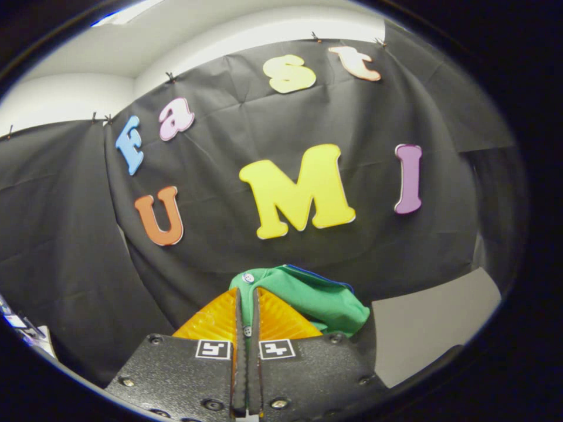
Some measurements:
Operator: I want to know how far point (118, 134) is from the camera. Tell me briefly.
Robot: The camera is separated from point (118, 134) by 28.0 inches.
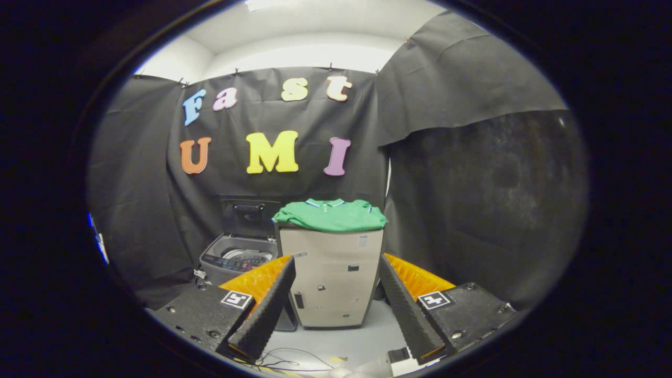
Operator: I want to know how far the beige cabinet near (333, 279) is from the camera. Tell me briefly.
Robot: The camera is separated from the beige cabinet near (333, 279) by 22.1 inches.
